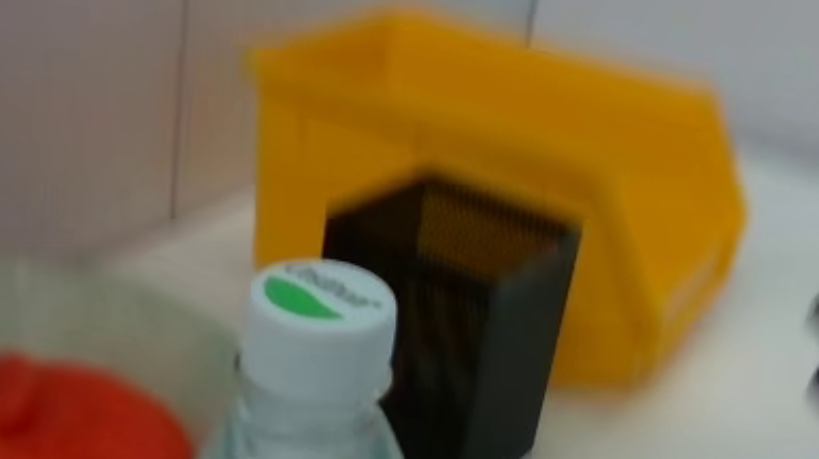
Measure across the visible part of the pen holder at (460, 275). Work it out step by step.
Actual span ≈ 11.4 cm
Edge pixels: (425, 176), (528, 446)
Apparent span = sqrt((528 - 425)^2 + (446 - 176)^2) = 289 px
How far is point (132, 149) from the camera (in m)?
0.637
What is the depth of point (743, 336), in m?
0.585
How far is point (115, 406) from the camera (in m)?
0.423
